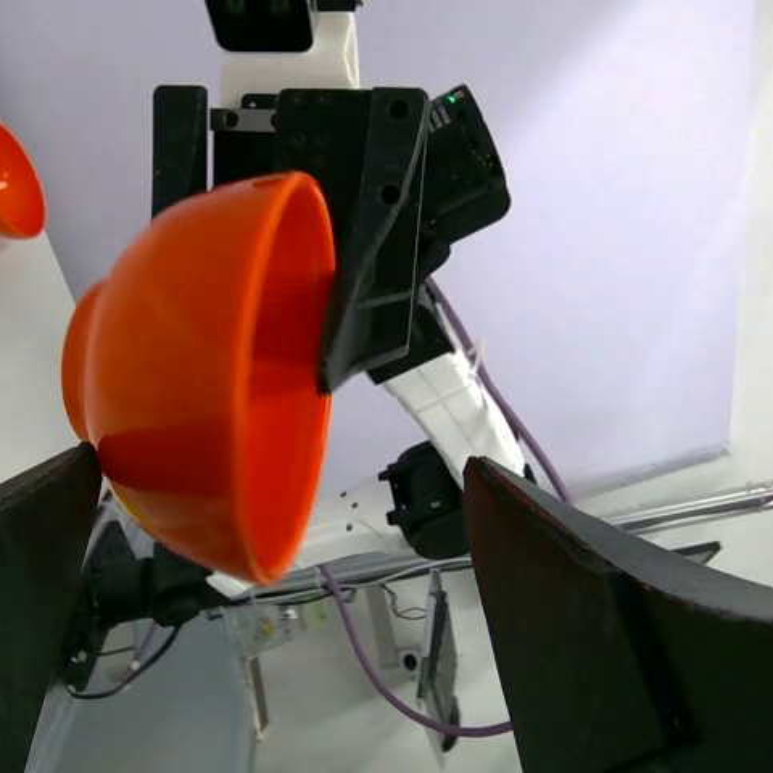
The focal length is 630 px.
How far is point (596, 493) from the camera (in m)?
1.00
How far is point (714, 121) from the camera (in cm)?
75.8
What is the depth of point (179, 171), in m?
0.24
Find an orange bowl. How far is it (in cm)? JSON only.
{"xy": [195, 347], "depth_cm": 12.6}
